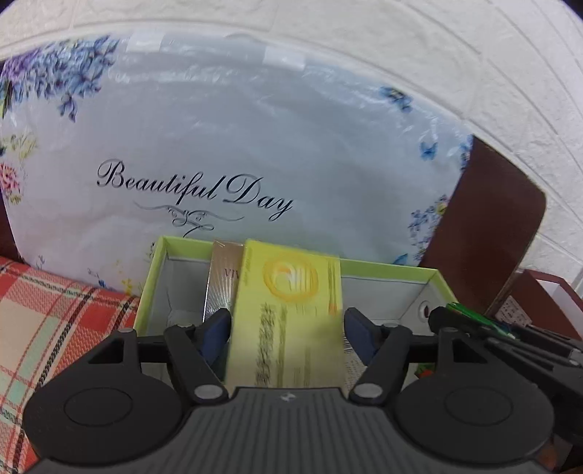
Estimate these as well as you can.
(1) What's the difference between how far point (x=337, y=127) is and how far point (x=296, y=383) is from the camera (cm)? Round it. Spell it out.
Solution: Seven centimetres.
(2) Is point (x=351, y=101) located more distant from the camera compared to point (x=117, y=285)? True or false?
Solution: False.
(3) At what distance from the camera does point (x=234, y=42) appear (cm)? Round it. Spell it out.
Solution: Fifteen centimetres.
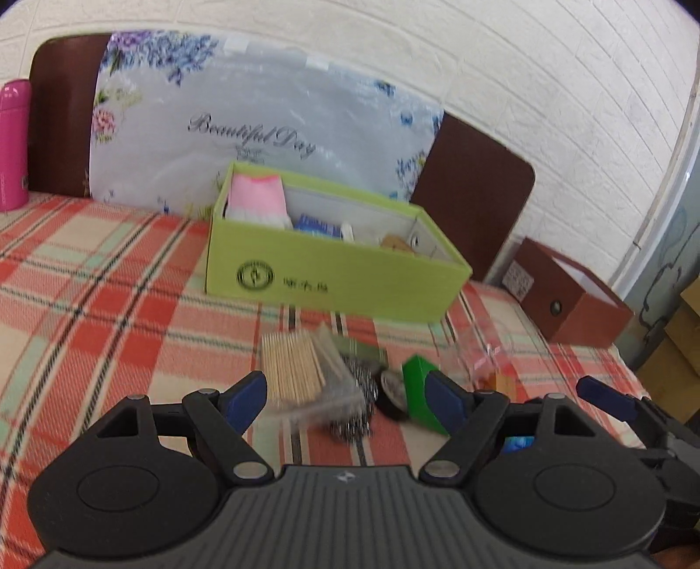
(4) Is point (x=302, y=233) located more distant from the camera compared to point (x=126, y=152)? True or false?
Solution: False.
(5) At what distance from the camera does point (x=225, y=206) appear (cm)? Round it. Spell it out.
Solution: Thirty-four centimetres.
